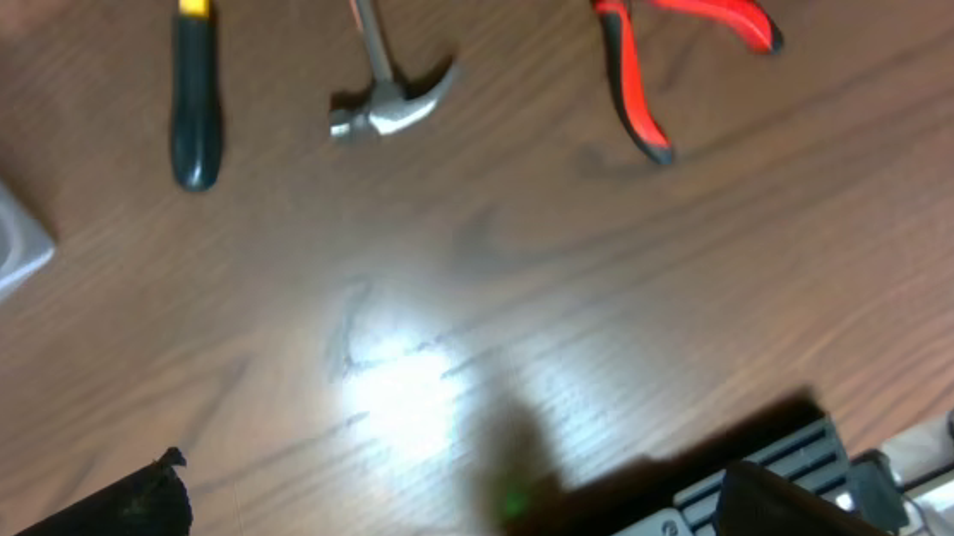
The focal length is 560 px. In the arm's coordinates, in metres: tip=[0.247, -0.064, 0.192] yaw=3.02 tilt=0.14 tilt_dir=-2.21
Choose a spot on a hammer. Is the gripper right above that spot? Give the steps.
Hammer: at (389, 112)
Going straight down, the gripper lands at: (422, 251)
Gap right in the image ≈ -0.015 m
Gap up in the image ≈ 0.069 m
Image right, in the arm's axes = (cos(yaw), sin(yaw)) = (cos(3.02), sin(3.02)) = (-0.993, 0.121)
Image up, in the arm's axes = (-sin(yaw), cos(yaw)) = (-0.121, -0.993)
Move = gap right · image right + gap up · image up = -0.015 · (-0.993, 0.121) + 0.069 · (-0.121, -0.993) = (0.007, -0.070) m
New position = tip + move = (0.247, -0.064) + (0.007, -0.070) = (0.254, -0.134) m
Length of the move = √(0.007² + (-0.070)²) = 0.070 m
Lined up (within 0.02 m)? 0.070 ≥ 0.02, so no
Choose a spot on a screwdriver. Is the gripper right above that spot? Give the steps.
Screwdriver: at (196, 120)
Going straight down, the gripper lands at: (422, 251)
Gap right in the image ≈ -0.104 m
Gap up in the image ≈ 0.065 m
Image right, in the arm's axes = (cos(yaw), sin(yaw)) = (cos(3.02), sin(3.02)) = (-0.993, 0.121)
Image up, in the arm's axes = (-sin(yaw), cos(yaw)) = (-0.121, -0.993)
Move = gap right · image right + gap up · image up = -0.104 · (-0.993, 0.121) + 0.065 · (-0.121, -0.993) = (0.095, -0.077) m
New position = tip + move = (0.247, -0.064) + (0.095, -0.077) = (0.342, -0.141) m
Length of the move = √(0.095² + (-0.077)²) = 0.122 m
Lined up (within 0.02 m)? 0.122 ≥ 0.02, so no
